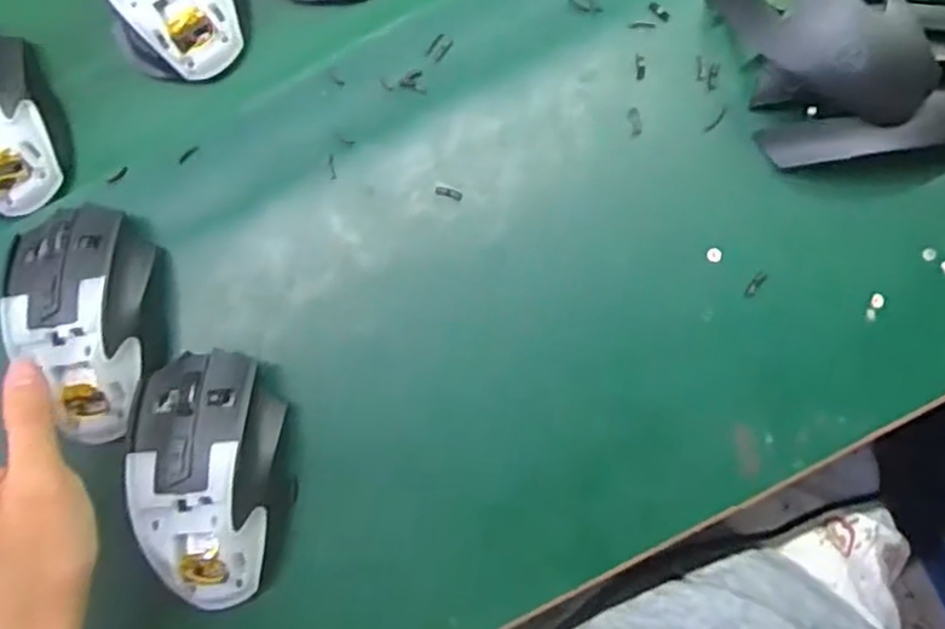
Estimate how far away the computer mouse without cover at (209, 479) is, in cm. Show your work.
Edge pixels: (211, 350), (211, 610)
Physical span ≈ 12.3 cm
Apparent span = 610 − 350 = 260 px
Focal length ≈ 780 px
Depth = focal length × physical span / apparent span = 780 × 12.3 / 260 = 36.9 cm
